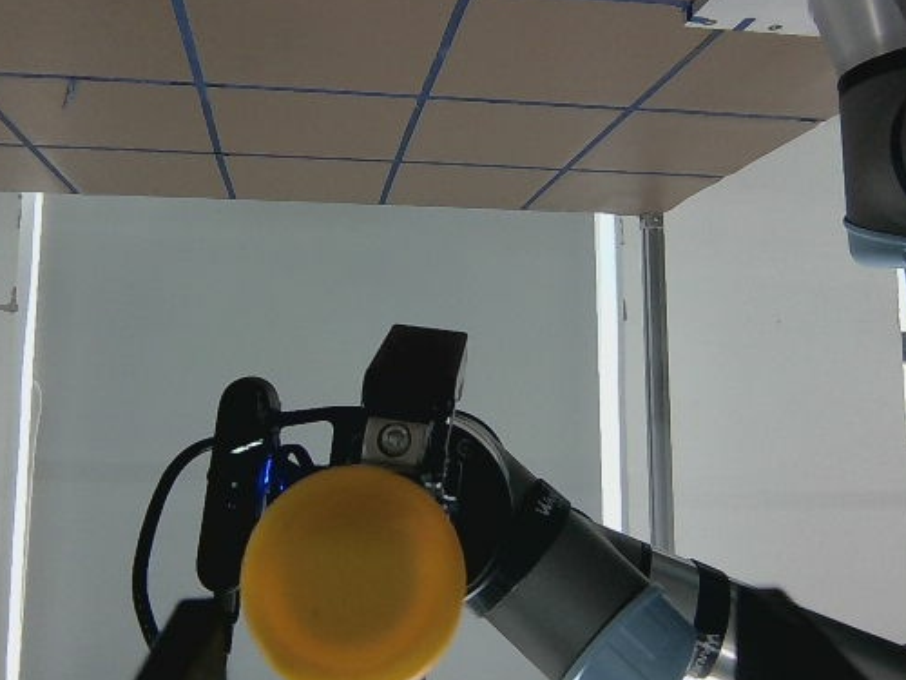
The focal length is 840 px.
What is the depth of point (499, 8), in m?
0.725
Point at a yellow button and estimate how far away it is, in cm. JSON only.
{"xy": [356, 572], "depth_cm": 15.8}
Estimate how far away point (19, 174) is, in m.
1.212
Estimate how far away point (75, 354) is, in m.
2.321
